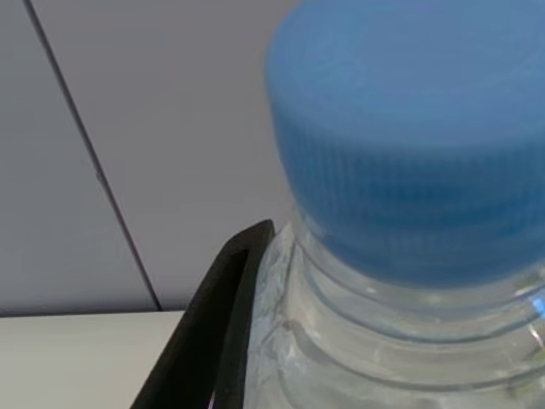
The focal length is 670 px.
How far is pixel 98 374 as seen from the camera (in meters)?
0.423

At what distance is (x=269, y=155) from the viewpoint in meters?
0.360

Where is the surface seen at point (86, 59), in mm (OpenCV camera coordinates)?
(-83, -66, 335)

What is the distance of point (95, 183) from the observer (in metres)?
0.386

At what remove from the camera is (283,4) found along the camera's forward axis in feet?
0.996

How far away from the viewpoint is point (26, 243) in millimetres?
423

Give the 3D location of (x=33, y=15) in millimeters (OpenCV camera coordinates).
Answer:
(-103, -82, 326)

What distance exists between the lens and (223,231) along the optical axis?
1.310 feet

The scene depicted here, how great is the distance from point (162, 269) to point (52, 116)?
11.5 cm

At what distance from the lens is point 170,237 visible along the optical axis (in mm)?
408

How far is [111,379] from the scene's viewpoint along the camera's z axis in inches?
16.42

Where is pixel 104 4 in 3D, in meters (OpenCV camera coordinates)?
(-0.070, -0.085, 0.315)

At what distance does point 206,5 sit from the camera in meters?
0.308
